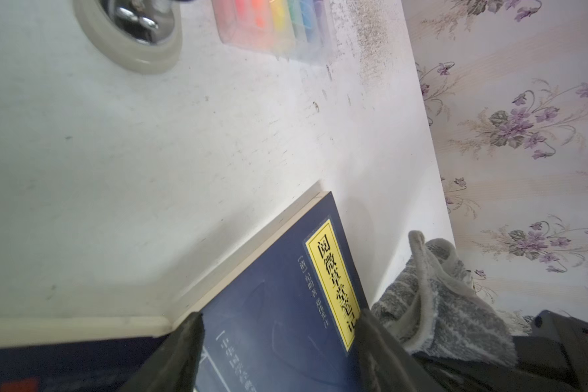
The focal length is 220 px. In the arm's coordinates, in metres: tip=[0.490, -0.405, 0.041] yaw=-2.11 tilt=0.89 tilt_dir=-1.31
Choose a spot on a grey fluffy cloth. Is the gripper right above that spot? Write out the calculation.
Grey fluffy cloth: at (430, 311)
Where the gripper would land: (248, 305)
Offset right in the picture ≈ 0.119 m
Offset up in the picture ≈ -0.017 m
Picture right, in the arm's axes = (cos(yaw), sin(yaw)) = (cos(-2.11), sin(-2.11)) = (-0.513, -0.858)
Picture up, in the arm's axes = (-sin(yaw), cos(yaw)) = (0.858, -0.513)
Move = offset right × picture right + offset up × picture up = 0.119 × (-0.513, -0.858) + (-0.017) × (0.858, -0.513) = (-0.076, -0.093) m
New position = tip + move = (0.490, -0.405) + (-0.076, -0.093) = (0.414, -0.498) m
Distance to move = √((-0.076)² + (-0.093)²) = 0.120 m
Lined up (within 0.02 m)? 0.120 ≥ 0.02, so no
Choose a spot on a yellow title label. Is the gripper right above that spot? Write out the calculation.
Yellow title label: at (322, 246)
Where the gripper would land: (248, 305)
Offset right in the picture ≈ 0.064 m
Offset up in the picture ≈ 0.024 m
Picture right, in the arm's axes = (cos(yaw), sin(yaw)) = (cos(-2.11), sin(-2.11)) = (-0.513, -0.858)
Picture up, in the arm's axes = (-sin(yaw), cos(yaw)) = (0.858, -0.513)
Move = offset right × picture right + offset up × picture up = 0.064 × (-0.513, -0.858) + 0.024 × (0.858, -0.513) = (-0.012, -0.067) m
New position = tip + move = (0.490, -0.405) + (-0.012, -0.067) = (0.478, -0.472) m
Distance to move = √((-0.012)² + (-0.067)²) = 0.068 m
Lined up (within 0.02 m)? 0.068 ≥ 0.02, so no
